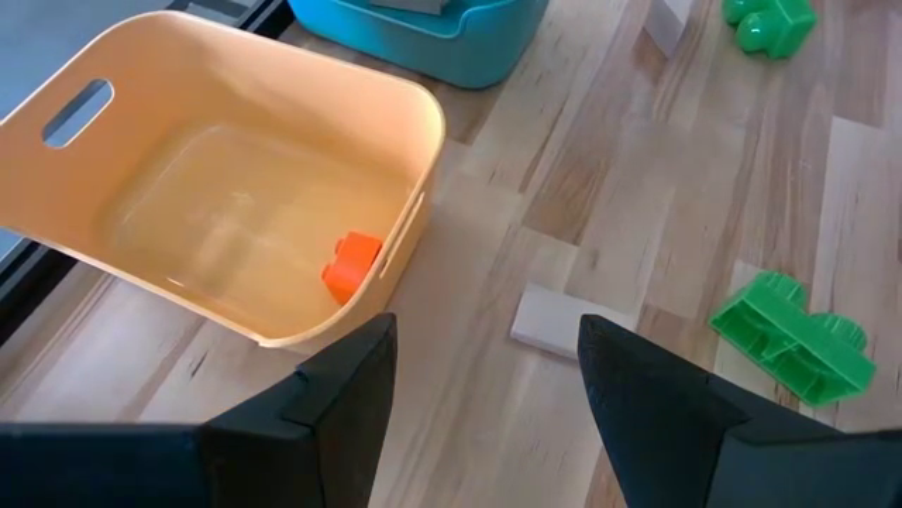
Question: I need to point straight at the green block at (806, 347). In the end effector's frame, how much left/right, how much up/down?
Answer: 158 mm right and 59 mm down

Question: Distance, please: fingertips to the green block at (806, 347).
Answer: 193 mm

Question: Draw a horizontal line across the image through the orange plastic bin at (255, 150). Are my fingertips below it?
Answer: yes

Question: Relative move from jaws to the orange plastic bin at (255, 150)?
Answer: 144 mm left, 19 mm up and 214 mm forward

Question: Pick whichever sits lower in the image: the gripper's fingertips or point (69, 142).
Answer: the gripper's fingertips

